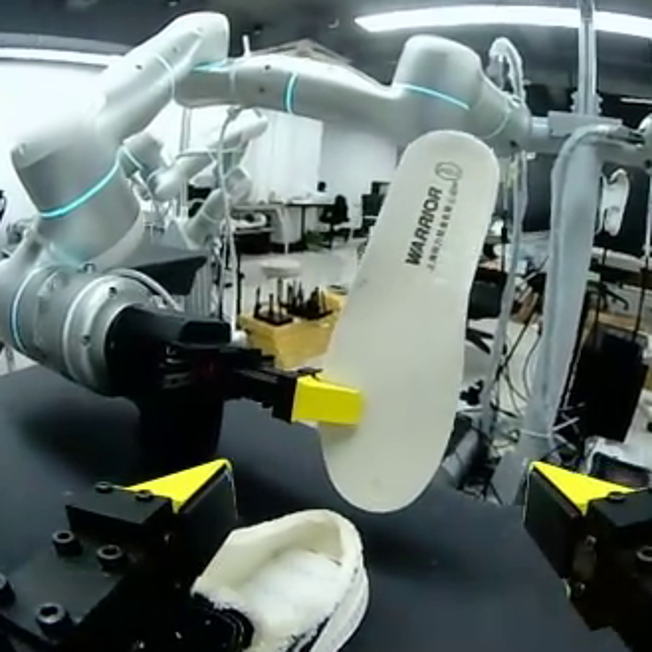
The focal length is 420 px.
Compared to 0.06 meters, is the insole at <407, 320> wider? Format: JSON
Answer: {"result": true}
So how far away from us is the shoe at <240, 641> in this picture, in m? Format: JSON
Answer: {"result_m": 0.104}
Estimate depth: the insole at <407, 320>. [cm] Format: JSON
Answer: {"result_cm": 24.9}
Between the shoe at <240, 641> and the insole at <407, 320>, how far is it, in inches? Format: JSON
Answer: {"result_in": 7.5}
